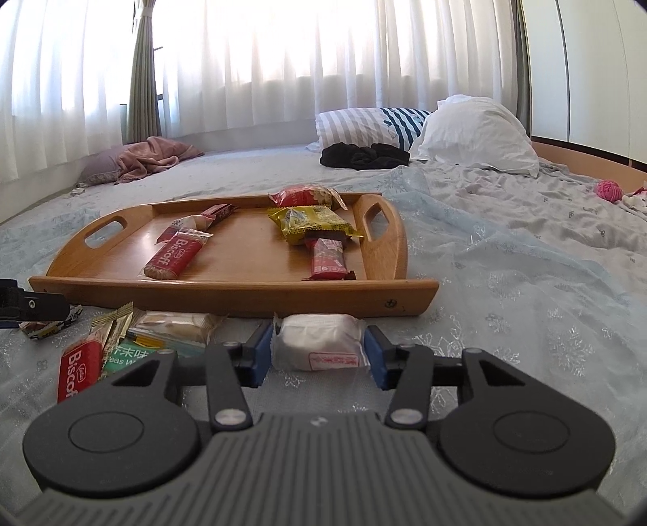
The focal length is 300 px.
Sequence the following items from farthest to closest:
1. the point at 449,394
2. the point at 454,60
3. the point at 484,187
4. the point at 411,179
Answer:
1. the point at 454,60
2. the point at 484,187
3. the point at 411,179
4. the point at 449,394

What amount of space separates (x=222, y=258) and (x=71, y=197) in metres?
1.051

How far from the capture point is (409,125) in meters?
1.187

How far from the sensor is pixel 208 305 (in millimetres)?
192

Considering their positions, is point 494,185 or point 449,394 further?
point 494,185

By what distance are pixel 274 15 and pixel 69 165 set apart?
136.1 centimetres

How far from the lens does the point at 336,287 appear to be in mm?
185

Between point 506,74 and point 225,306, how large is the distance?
2022 mm

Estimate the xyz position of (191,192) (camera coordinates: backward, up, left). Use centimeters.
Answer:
(-59.9, 13.8, 27.5)

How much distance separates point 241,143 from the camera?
1.646m

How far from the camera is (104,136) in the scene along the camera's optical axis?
3.829ft

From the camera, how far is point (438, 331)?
17.3 cm

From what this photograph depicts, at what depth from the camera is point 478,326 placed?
0.172 m

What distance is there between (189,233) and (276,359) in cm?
19.1

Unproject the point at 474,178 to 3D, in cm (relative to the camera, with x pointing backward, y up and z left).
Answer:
(-63.5, 18.8, -36.6)

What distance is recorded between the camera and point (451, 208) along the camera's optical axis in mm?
342
